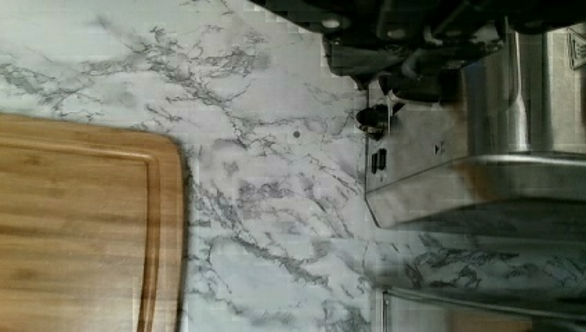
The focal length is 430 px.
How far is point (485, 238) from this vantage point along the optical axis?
38.5 centimetres

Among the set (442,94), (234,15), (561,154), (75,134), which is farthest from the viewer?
(234,15)

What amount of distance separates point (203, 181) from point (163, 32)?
13.8 centimetres

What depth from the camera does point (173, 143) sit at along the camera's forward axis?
339 mm

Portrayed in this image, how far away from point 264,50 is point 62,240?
0.224 meters

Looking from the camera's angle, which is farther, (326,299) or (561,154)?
(326,299)

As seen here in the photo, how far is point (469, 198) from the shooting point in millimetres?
228

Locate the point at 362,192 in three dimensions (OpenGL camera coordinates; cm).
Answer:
(5.6, -2.8, -37.5)

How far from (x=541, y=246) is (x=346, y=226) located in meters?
0.185

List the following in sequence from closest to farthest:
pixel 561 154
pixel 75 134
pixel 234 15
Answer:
pixel 561 154
pixel 75 134
pixel 234 15

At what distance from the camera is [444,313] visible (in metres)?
0.238

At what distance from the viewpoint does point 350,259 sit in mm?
361

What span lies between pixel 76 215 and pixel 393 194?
0.231m

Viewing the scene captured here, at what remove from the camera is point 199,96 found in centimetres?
36.9

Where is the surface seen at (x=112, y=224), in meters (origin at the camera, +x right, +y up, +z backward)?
(-0.139, -0.047, -0.318)

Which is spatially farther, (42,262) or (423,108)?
(42,262)

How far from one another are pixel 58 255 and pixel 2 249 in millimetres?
39

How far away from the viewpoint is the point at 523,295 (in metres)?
0.380

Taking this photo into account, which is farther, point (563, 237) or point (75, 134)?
point (563, 237)

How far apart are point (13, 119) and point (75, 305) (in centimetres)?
14.7

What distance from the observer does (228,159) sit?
361mm

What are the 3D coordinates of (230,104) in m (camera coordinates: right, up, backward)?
(-0.061, 0.050, -0.371)

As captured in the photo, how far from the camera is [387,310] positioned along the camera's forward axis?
0.952ft
